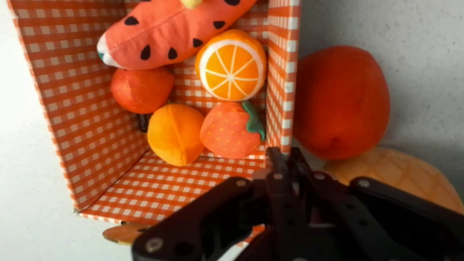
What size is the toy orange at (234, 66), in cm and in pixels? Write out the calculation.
Actual span ≈ 5.2 cm
Edge pixels: (201, 83), (264, 51)
Apparent span = √((264 − 201)² + (83 − 51)²) = 71 px
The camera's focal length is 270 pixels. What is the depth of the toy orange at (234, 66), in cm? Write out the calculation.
Distance from the camera = focal length × actual span ÷ apparent span = 270 × 5.2 ÷ 71 = 19.8 cm
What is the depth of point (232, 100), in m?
0.213
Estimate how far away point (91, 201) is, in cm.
22.8
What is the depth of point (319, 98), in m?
0.181
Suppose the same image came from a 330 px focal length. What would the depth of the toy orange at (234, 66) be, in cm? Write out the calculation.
Distance from the camera = focal length × actual span ÷ apparent span = 330 × 5.2 ÷ 71 = 24.2 cm
